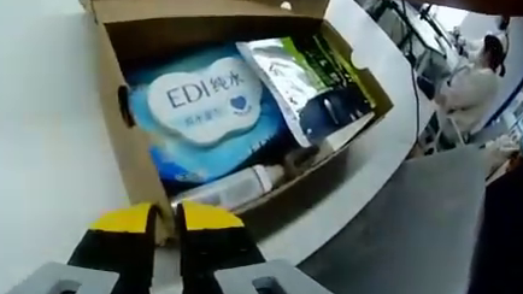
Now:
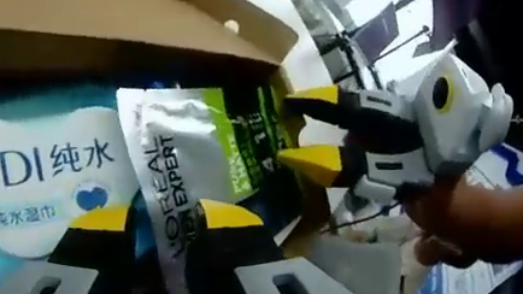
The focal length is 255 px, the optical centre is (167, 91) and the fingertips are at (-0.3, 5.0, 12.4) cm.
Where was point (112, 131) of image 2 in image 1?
[238, 67]
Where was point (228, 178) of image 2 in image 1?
[310, 80]
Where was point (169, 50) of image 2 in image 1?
[254, 17]
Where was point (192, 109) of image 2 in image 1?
[277, 48]
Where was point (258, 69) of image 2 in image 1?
[310, 23]
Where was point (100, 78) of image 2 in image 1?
[221, 43]
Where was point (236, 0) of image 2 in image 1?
out of view
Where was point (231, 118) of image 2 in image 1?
[301, 52]
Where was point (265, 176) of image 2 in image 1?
[335, 82]
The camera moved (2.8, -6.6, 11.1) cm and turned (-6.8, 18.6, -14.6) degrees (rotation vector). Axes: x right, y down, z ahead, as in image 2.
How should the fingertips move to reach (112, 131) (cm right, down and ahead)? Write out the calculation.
Match in image 1: (238, 67)
Lens distortion: small
Corrected for the turn = (238, 67) rotated by (6.8, -18.6, 14.6) degrees = (162, 46)
Shift in y = 46 - 131 = -85 px
Pixels from centre = 46 - 91 = -45 px
Depth = (focal length * move down - pixels from centre * move ahead) / shift = (255 * (-6.6) - (-45) * 11.1) / (-85) = (-1683 - (-499.5)) / (-85) = -1183.5 / (-85) = 13.9 cm
Right of the camera ≈ -3.1 cm
Down from the camera ≈ 2.3 cm
Offset = (right, down, depth) - fingertips = (-3.1, 2.3, 13.9) - (-0.3, 5.0, 12.4) = (-2.8, -2.7, 1.5) cm
Between the fingers? no
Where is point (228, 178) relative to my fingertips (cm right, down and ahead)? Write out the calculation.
Match in image 1: (310, 80)
Lens distortion: large, but it has little effect on this depth
Corrected for the turn = (310, 80) rotated by (6.8, -18.6, 14.6) degrees = (218, 75)
Shift in y = 75 - 178 = -103 px
Pixels from centre = 75 - 91 = -16 px
Depth = (focal length * move down - pixels from centre * move ahead) / shift = (255 * (-6.6) - (-16) * 11.1) / (-103) = (-1683 - (-177.6)) / (-103) = -1505.4 / (-103) = 14.6 cm
Right of the camera ≈ 3.7 cm
Down from the camera ≈ 5.4 cm
Offset = (right, down, depth) - fingertips = (3.7, 5.4, 14.6) - (-0.3, 5.0, 12.4) = (4.0, 0.4, 2.2) cm
Between the fingers? no
